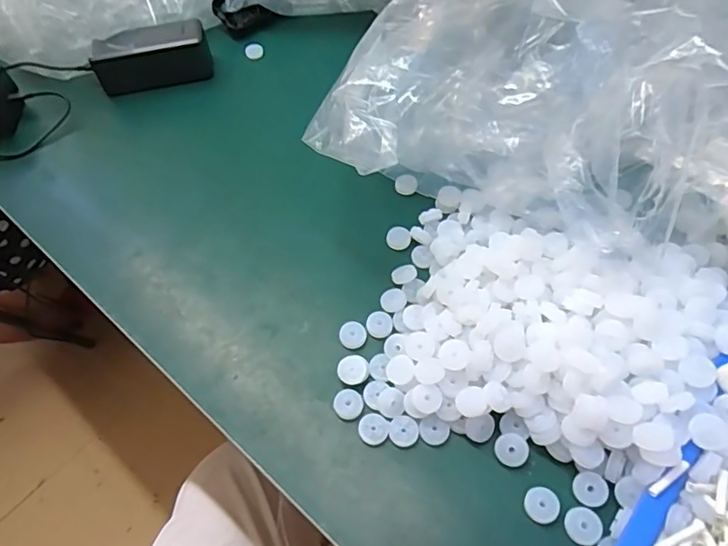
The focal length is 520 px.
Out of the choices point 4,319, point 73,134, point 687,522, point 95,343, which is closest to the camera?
point 687,522

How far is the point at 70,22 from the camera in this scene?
26.12 inches

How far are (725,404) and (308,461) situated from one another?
0.885 feet

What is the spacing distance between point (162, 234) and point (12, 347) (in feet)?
3.898

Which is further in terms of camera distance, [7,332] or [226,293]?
[7,332]

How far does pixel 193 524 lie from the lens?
548 millimetres

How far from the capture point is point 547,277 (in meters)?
0.397

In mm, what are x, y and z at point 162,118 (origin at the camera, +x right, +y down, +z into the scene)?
(-245, -188, 632)

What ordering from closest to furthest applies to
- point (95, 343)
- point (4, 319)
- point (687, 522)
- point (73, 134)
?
point (687, 522), point (73, 134), point (4, 319), point (95, 343)

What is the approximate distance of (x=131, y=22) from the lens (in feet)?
2.192

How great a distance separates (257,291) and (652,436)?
30.5 centimetres

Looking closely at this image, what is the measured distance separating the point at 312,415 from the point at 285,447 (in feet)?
0.098

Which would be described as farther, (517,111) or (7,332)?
(7,332)

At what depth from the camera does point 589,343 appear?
1.180ft

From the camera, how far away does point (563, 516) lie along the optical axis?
337 millimetres

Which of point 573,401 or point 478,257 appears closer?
point 573,401

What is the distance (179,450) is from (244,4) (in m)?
0.899

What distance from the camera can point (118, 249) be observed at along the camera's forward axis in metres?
0.496

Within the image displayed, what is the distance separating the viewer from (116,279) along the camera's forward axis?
0.475 m

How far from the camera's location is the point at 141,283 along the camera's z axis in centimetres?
47.1

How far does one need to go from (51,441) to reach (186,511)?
0.858m

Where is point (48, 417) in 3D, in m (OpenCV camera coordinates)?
(-0.768, 0.351, 1.254)

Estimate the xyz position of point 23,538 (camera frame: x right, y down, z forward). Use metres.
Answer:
(-0.712, 0.555, 1.075)
